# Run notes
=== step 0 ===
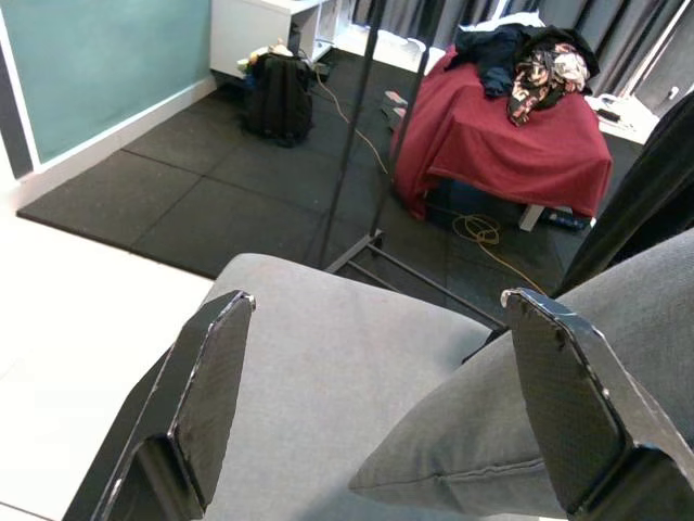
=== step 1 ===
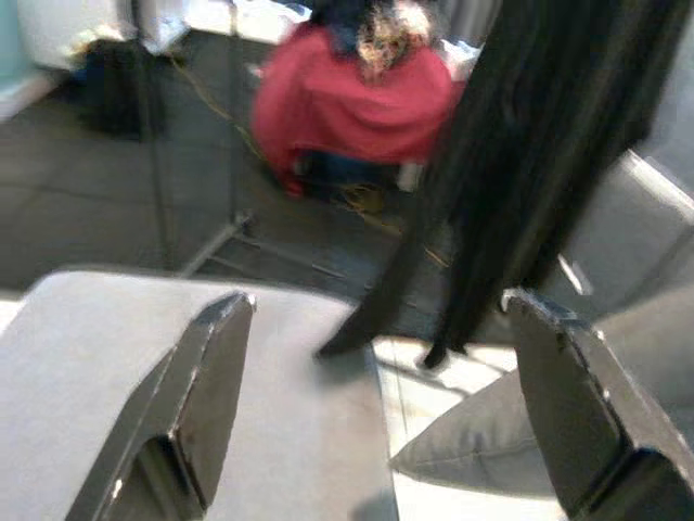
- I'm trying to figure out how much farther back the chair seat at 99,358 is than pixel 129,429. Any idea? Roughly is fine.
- Something like 512 millimetres.
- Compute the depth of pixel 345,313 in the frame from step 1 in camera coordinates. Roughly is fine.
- It's roughly 731 millimetres from the lens.
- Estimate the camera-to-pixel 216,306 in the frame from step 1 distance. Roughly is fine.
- 96 millimetres from the camera.
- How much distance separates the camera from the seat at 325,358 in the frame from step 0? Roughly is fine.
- 648 millimetres, roughly.
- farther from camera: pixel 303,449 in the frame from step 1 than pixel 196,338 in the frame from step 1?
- Yes
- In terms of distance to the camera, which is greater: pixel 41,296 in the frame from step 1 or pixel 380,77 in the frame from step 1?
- Pixel 380,77 in the frame from step 1 is deeper.
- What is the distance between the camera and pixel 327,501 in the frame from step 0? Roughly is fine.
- 500 millimetres from the camera.
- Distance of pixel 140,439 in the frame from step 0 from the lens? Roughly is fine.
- I'd say 64 millimetres.
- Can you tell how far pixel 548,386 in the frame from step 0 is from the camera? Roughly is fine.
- Approximately 87 millimetres.
